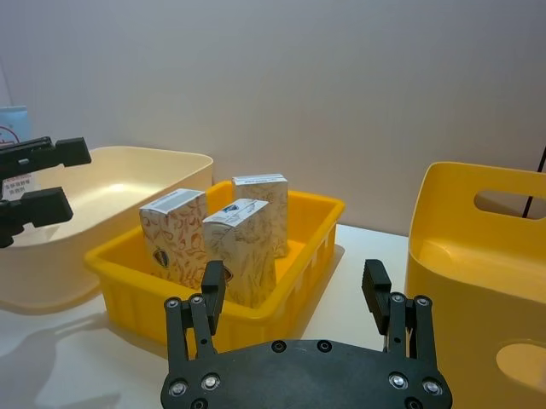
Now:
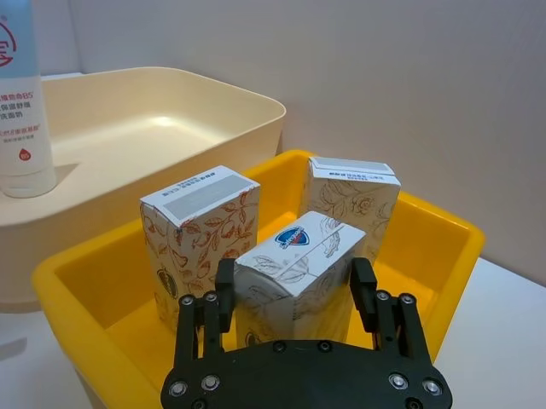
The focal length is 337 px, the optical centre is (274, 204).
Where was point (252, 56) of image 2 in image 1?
[181, 128]
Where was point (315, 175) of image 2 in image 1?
[237, 184]
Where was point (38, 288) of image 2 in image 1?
[90, 263]
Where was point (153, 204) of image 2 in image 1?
[148, 208]
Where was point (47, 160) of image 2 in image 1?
hidden
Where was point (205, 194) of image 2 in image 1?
[175, 200]
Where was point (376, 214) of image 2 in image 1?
[278, 201]
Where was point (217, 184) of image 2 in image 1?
[180, 195]
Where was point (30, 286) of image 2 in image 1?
[64, 289]
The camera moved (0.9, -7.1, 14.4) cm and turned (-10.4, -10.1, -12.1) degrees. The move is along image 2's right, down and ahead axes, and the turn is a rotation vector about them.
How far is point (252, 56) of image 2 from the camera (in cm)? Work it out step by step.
In image 1: (181, 128)
Lens distortion: small
With the camera's turn undone = (181, 128) rotated by (10.4, 10.1, 12.1) degrees = (263, 51)
Shift in x = 263 − 252 = 11 px
Pixels from centre = 263 − 274 = -11 px
Depth = (focal length × move right − pixels from centre × move ahead) / shift = (337 × 0.9 − (-11) × 14.4) / 11 = (303.3 − (-158.4)) / 11 = 461.7 / 11 = 42.0 cm
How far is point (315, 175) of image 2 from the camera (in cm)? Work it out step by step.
In image 1: (237, 184)
Lens distortion: small
With the camera's turn undone = (237, 184) rotated by (10.4, 10.1, 12.1) degrees = (308, 120)
Shift in y = 120 − 175 = -55 px
Pixels from centre = 120 − 204 = -84 px
Depth = (focal length × move down − pixels from centre × move ahead) / shift = (337 × (-7.1) − (-84) × 14.4) / (-55) = (-2392.7 − (-1209.6)) / (-55) = -1183.1 / (-55) = 21.5 cm
